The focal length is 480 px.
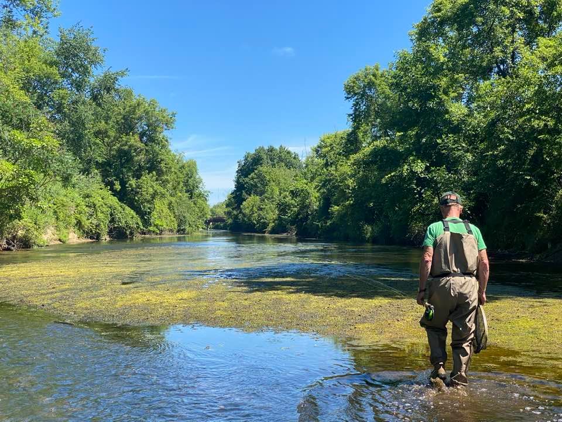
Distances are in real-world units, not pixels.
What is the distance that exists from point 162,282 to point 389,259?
13.8m

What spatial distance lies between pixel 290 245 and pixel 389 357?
35.8 metres

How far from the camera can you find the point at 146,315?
10.2m

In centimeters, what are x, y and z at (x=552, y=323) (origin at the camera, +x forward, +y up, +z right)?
(888, -208, 501)

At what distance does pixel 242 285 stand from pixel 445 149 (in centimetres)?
2009

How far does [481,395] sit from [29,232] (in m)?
35.8

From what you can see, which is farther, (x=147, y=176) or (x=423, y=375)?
(x=147, y=176)

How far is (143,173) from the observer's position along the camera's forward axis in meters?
69.4

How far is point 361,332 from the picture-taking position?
8594 millimetres

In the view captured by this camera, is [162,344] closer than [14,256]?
Yes

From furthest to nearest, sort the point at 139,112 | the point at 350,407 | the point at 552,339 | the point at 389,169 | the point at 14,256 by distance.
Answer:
the point at 139,112
the point at 389,169
the point at 14,256
the point at 552,339
the point at 350,407

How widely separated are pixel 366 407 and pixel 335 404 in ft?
1.08

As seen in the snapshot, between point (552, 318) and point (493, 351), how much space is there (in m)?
2.89

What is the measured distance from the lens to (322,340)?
813 centimetres

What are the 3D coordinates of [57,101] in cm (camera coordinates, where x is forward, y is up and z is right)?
(4575, 1043, -2123)

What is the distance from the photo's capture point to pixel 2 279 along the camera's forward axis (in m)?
16.4

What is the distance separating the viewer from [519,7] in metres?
29.5

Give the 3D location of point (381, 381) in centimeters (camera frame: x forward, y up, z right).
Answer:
(584, -207, 123)

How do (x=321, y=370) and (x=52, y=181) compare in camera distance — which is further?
(x=52, y=181)

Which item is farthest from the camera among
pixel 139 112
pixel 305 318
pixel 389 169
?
pixel 139 112

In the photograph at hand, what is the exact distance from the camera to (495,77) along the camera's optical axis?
1252 inches

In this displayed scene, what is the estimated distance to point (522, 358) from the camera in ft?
22.3

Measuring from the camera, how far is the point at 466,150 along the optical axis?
94.6 ft
